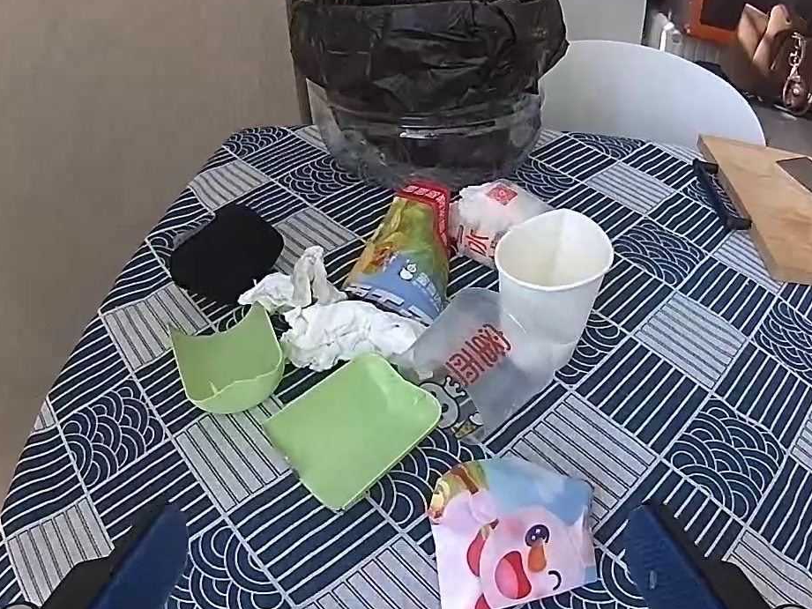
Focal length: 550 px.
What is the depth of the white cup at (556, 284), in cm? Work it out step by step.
Physical span ≈ 6.3 cm
Edge pixels: (495, 258), (593, 301)
Span in pixels = √((593 − 495)² + (301 − 258)²) = 107 px
Depth = focal length × physical span / span in pixels = 550 × 6.3 / 107 = 32.4 cm
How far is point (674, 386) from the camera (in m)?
0.347
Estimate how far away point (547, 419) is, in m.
0.338
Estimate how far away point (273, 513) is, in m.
0.304
